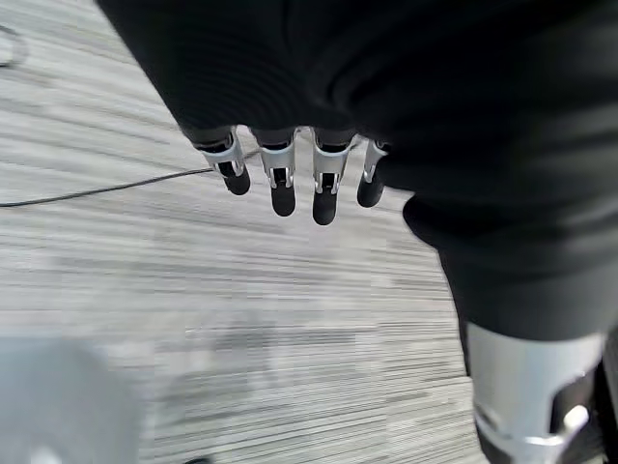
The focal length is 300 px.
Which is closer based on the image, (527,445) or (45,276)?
(527,445)

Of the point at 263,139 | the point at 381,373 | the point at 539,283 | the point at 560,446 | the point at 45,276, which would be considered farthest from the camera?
the point at 381,373

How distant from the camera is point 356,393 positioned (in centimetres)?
68.1

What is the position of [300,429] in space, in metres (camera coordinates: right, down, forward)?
(-0.029, 0.361, 0.603)

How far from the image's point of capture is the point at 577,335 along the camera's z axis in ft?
0.219

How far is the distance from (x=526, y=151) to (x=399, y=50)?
2.6 cm

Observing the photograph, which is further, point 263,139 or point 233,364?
point 233,364

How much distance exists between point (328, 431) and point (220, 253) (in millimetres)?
432

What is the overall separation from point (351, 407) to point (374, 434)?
88mm

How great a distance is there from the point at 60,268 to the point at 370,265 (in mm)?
621

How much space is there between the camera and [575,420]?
0.080 m

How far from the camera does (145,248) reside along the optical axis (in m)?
0.540

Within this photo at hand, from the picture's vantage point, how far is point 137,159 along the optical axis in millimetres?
567

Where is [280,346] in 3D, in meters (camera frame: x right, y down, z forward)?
(-0.072, 0.200, 0.617)

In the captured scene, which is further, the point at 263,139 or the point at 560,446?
the point at 263,139

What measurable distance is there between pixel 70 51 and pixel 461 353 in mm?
1149

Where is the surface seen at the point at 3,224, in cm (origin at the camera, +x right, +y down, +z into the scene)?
(-48.1, -3.8, 46.0)

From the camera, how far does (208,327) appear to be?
0.559m

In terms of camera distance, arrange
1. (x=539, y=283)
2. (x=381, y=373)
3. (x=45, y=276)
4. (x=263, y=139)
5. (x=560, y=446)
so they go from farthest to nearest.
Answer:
(x=381, y=373)
(x=45, y=276)
(x=263, y=139)
(x=560, y=446)
(x=539, y=283)

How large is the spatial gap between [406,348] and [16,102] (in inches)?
36.81

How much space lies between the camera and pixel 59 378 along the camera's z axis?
44.8 centimetres

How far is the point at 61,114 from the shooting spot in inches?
20.70

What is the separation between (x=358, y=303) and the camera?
0.733 metres
